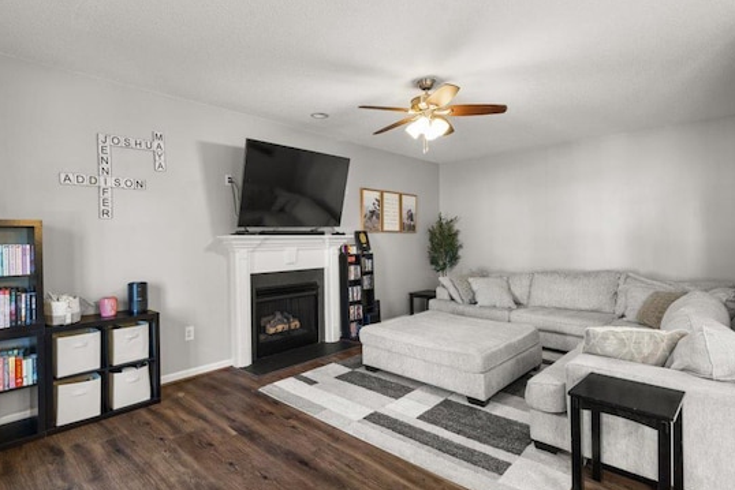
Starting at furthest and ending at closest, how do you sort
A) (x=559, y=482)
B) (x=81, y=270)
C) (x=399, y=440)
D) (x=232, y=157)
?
(x=232, y=157)
(x=81, y=270)
(x=399, y=440)
(x=559, y=482)

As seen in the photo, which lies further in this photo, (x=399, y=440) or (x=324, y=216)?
(x=324, y=216)

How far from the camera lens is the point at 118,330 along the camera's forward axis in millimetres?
2934

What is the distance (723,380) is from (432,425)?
5.16 ft

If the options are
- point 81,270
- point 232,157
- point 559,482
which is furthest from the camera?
point 232,157

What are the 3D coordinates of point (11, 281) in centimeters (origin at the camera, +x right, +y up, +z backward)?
(-250, -26, -272)

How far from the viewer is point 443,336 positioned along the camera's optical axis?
3464 millimetres

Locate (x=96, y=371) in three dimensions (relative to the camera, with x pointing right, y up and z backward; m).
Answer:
(-1.98, -0.92, -2.86)

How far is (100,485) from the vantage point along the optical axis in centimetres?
209

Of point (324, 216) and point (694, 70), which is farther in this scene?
point (324, 216)

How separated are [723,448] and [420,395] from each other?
6.01 ft

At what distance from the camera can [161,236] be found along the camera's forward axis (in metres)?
3.49

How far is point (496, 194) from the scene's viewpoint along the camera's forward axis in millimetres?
6169

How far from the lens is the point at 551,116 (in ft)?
14.1

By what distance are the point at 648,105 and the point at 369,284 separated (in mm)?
3505

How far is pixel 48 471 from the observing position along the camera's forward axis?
2205 mm

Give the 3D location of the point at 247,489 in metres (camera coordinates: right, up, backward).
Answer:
(-0.62, -1.27, -2.08)

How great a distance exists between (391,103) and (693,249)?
148 inches

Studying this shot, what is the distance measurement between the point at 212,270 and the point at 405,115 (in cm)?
252

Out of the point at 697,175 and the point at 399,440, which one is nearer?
the point at 399,440

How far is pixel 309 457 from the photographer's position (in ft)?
7.80

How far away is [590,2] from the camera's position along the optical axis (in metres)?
2.22

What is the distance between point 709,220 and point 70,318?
20.1ft
